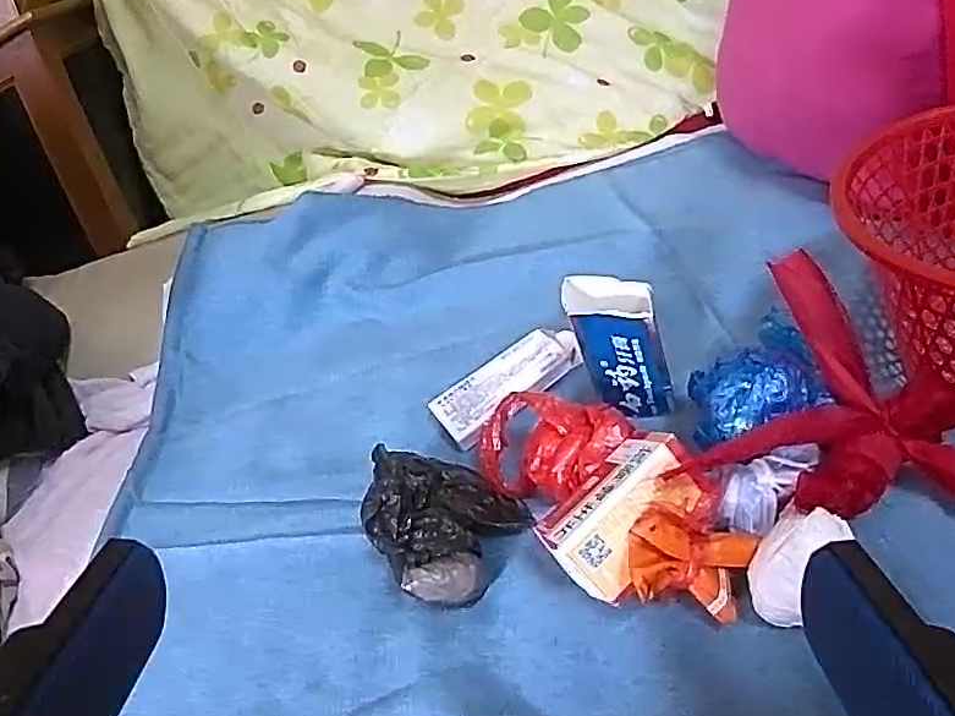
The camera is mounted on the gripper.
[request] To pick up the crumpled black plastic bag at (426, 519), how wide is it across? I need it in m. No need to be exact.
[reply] Probably around 0.08 meters.
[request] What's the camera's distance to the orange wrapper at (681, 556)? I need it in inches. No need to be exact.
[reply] About 13 inches from the camera.
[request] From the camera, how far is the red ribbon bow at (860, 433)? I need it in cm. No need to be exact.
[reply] Roughly 36 centimeters from the viewpoint.
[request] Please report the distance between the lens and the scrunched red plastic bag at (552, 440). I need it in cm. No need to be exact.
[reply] Close to 45 centimeters.
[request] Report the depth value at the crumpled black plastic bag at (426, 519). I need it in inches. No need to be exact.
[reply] That's 17 inches.
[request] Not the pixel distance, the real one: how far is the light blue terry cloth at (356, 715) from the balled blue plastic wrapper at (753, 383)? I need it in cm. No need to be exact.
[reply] ~28 centimeters
